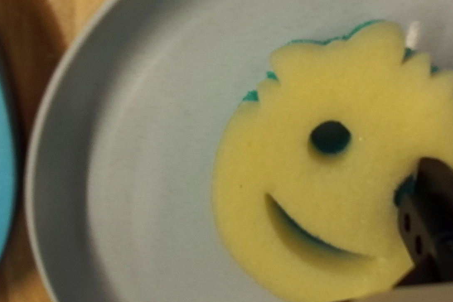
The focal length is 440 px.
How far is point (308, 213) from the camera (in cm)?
15.9
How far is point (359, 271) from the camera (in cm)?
16.6
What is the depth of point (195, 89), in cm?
17.7
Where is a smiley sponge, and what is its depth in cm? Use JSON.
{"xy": [351, 112], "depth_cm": 14.6}
